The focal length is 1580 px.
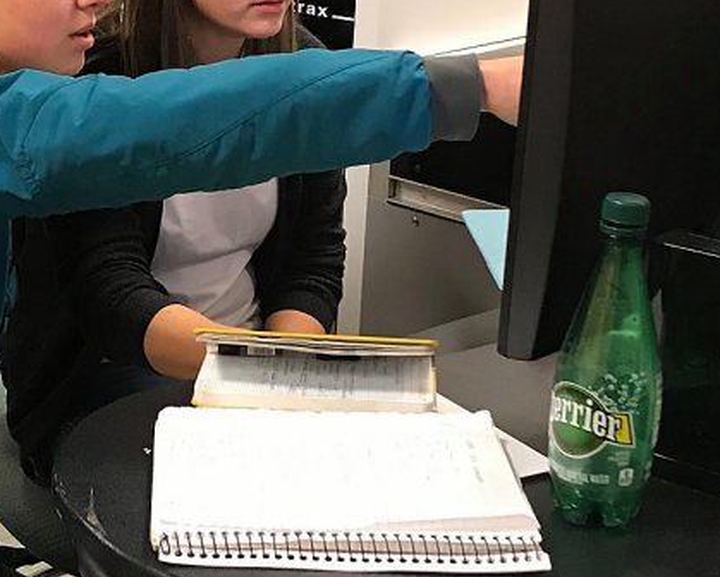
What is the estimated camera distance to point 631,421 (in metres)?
1.02

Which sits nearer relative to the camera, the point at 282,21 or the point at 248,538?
the point at 248,538

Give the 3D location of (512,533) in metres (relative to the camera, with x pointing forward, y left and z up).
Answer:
(1.02, -0.10, -0.16)

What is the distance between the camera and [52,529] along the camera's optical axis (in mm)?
1621

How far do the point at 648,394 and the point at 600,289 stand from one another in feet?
0.24

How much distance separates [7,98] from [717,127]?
19.4 inches

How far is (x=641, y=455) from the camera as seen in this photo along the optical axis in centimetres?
104

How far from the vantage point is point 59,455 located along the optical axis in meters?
1.12

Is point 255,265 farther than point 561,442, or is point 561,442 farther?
point 255,265

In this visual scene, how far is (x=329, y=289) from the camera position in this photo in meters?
1.83

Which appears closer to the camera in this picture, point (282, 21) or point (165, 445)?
point (165, 445)

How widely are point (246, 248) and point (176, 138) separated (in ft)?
2.53

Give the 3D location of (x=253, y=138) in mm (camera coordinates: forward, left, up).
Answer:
(1029, 70, 99)

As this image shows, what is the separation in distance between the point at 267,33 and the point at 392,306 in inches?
26.3

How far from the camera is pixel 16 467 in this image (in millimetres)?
1663

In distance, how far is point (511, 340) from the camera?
1.10 m

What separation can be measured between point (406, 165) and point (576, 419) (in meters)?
1.11

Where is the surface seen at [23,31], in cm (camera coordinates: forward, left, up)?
(132, 29, 22)

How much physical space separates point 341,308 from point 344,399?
1075 mm

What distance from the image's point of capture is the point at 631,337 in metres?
1.03

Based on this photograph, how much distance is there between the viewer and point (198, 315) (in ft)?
5.10
